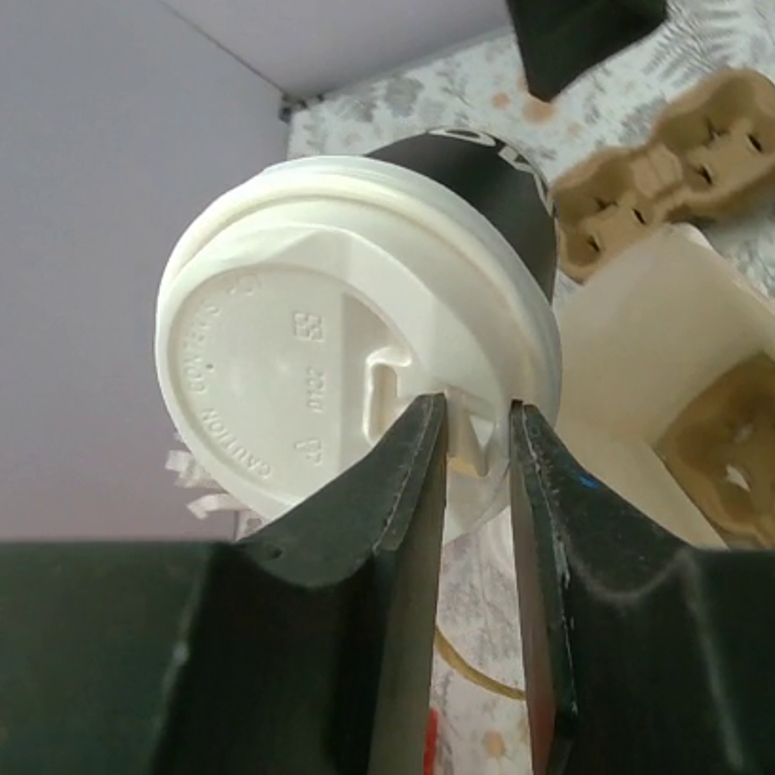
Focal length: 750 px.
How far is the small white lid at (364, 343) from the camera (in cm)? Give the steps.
Actual size ≈ 8.2 cm
Edge pixels: (158, 319), (558, 366)
Size in the image = √((558 - 158)² + (366 - 319)²) = 403 px
Depth = focal length · actual size / size in the image = 750 · 8.2 / 403 = 15.3 cm
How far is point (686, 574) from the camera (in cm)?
3.3
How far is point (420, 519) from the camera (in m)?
0.09
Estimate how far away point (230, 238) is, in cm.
14.1
